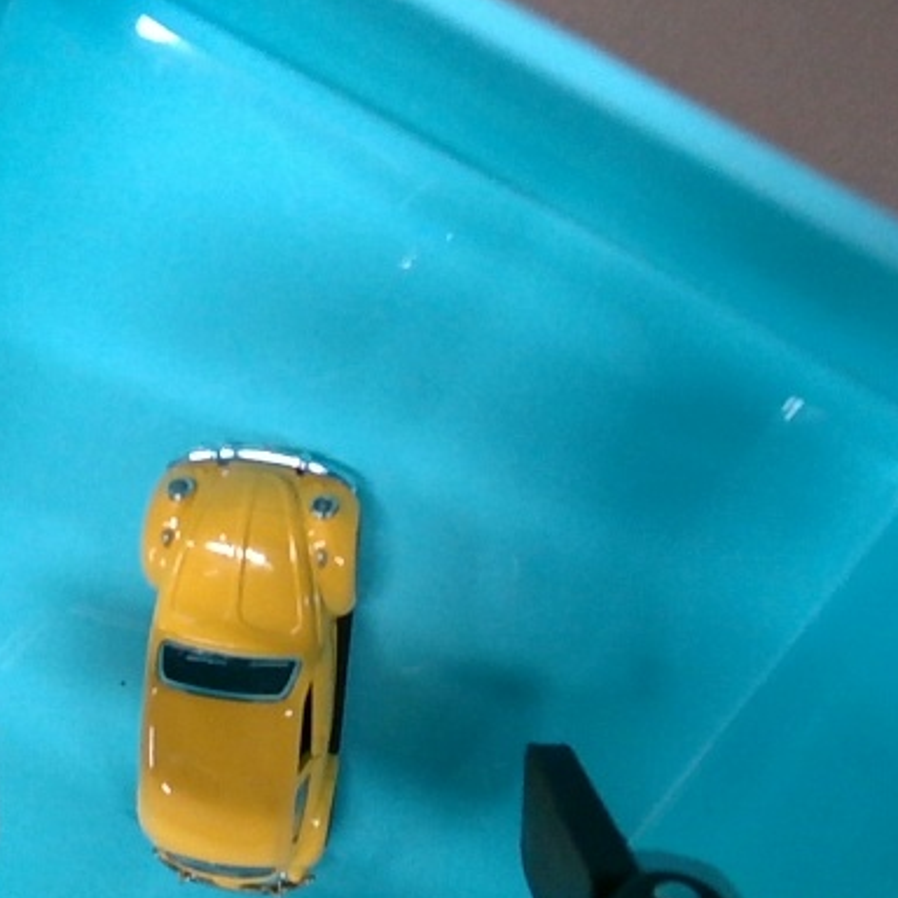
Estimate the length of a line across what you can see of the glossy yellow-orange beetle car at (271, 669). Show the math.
Real size ≈ 4.4 cm
Edges: (148, 662), (344, 674)
Apparent size = √((344 - 148)² + (674 - 662)²) = 196 px
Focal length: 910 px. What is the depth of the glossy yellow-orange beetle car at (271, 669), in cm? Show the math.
Distance = focal length · real size / apparent size = 910 · 4.4 / 196 = 20.4 cm
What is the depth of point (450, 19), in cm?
9.8
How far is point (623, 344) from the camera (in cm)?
19.7
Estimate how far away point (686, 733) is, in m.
0.216
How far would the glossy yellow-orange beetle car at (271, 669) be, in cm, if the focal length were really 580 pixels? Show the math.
Distance = focal length · real size / apparent size = 580 · 4.4 / 196 = 13.0 cm
